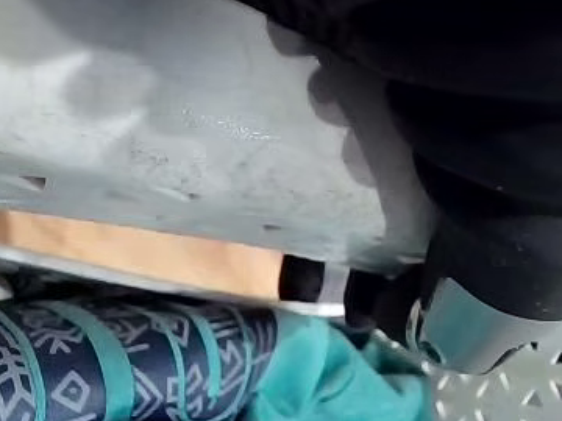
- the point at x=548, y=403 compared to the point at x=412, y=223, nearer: the point at x=412, y=223
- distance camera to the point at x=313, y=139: 6.9 centimetres
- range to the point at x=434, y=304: 8.6 centimetres
